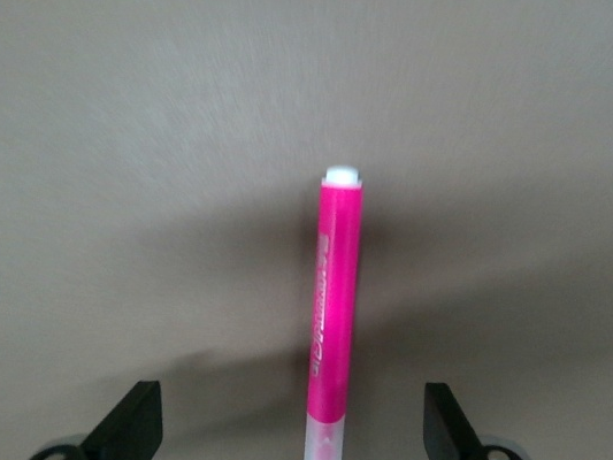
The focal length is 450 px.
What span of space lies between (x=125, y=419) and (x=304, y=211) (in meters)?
0.09

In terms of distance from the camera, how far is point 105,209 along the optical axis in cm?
16.7

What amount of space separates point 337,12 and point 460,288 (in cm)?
11.3

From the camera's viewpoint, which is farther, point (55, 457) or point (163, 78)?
point (163, 78)

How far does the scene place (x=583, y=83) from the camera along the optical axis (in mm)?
162

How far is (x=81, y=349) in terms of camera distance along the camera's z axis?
0.574ft

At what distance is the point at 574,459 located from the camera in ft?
0.60

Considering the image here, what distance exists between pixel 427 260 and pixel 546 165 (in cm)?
5.8

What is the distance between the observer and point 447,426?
0.12 metres

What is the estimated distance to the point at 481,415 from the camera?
0.18 meters

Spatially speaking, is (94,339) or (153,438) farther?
(94,339)

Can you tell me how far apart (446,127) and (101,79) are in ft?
0.41

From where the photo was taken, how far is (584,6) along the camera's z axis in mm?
158

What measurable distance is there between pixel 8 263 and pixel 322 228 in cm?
11.9

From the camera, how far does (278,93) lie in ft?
0.53

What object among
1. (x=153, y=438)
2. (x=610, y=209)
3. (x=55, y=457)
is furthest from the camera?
(x=610, y=209)

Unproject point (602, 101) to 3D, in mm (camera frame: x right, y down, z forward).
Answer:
(112, -49, 163)

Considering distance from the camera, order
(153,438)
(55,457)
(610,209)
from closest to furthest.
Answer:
(55,457)
(153,438)
(610,209)

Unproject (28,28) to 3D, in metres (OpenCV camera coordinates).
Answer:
(-0.098, -0.071, 0.158)

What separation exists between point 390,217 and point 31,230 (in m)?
0.13

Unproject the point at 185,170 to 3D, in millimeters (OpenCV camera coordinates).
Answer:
(-44, -22, 166)

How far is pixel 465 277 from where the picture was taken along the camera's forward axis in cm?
17.3
